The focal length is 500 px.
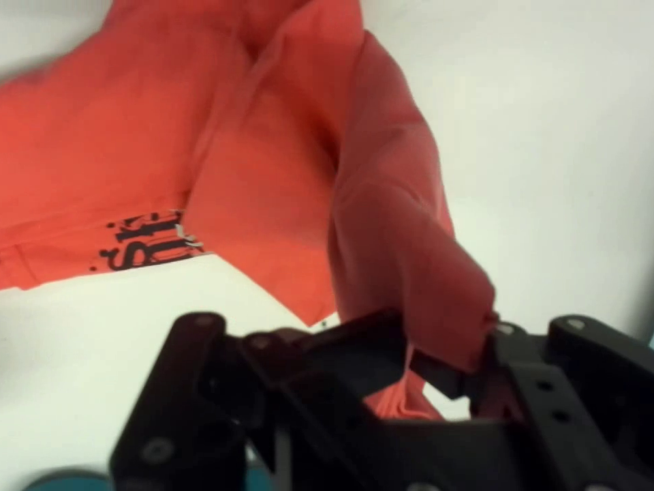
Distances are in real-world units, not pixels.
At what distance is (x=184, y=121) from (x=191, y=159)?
0.022 meters

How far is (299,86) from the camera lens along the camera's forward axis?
272 mm

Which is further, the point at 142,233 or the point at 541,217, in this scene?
the point at 541,217

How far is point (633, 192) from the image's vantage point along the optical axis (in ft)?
1.246

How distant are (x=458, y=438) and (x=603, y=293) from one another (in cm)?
38.2

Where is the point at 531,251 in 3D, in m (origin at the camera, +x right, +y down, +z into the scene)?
(0.153, 0.004, 0.386)

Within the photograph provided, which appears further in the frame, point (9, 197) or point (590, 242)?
point (590, 242)

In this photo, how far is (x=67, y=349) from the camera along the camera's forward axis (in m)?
0.341

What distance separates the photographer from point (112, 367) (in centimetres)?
35.4

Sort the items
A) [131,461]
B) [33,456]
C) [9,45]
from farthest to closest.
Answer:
[33,456]
[9,45]
[131,461]

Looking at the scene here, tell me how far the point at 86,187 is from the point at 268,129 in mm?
112

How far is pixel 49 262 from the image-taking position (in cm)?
29.8

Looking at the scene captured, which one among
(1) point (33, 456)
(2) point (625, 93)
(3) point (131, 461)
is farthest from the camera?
(1) point (33, 456)

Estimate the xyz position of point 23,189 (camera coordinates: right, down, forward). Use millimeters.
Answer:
(-171, -31, 271)

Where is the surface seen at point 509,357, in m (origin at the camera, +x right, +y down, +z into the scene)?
(0.040, 0.025, 0.113)

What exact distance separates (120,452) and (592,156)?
14.38 inches

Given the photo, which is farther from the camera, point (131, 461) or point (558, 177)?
point (558, 177)

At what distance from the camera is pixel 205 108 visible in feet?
0.904

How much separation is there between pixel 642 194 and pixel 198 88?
1.061 ft

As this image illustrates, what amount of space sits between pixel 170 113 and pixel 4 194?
0.103 meters

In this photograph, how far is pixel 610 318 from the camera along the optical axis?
0.434 metres

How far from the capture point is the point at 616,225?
390 mm

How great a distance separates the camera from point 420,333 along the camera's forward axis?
0.131 m
